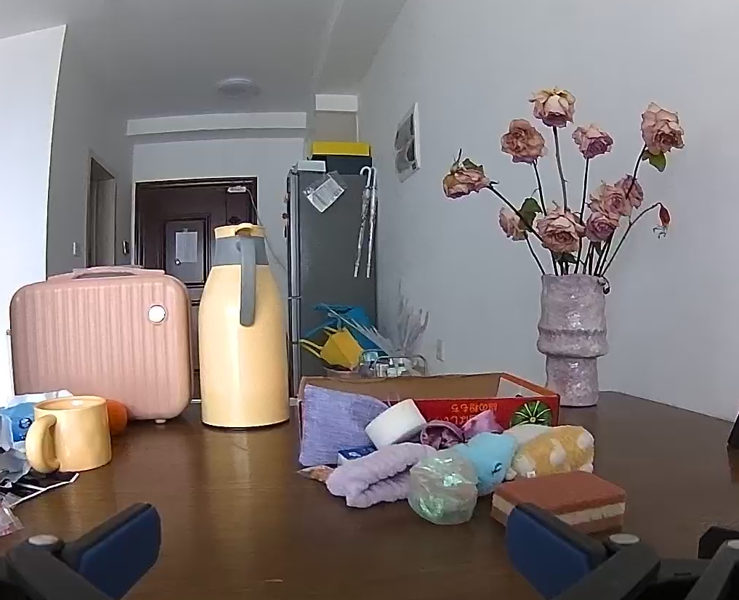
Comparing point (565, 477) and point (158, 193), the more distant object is point (158, 193).
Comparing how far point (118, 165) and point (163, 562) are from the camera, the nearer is point (163, 562).
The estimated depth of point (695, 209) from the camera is 87.6 cm.
